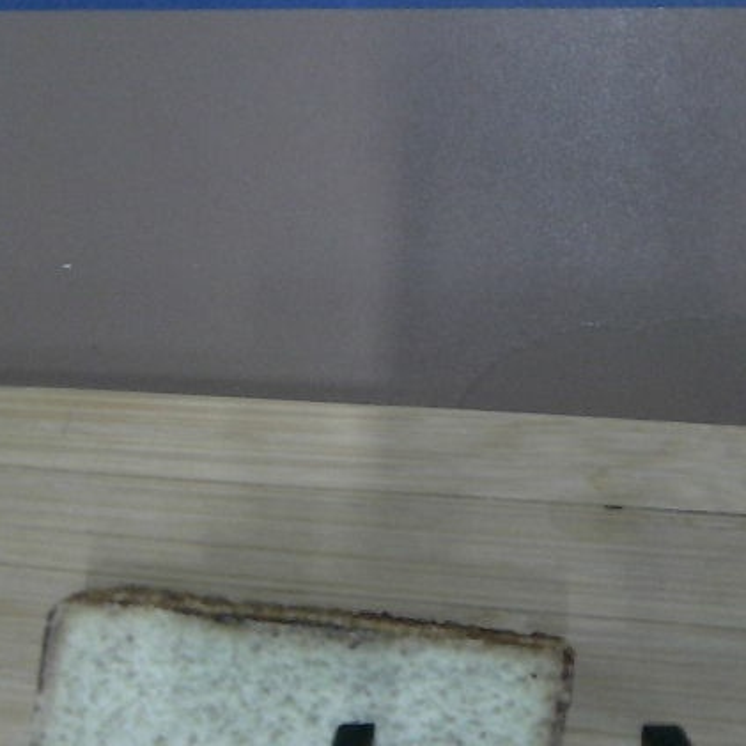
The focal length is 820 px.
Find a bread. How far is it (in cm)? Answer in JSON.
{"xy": [147, 667], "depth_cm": 17.4}
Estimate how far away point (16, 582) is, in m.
0.20
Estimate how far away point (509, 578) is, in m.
0.18
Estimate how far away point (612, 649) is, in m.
0.17
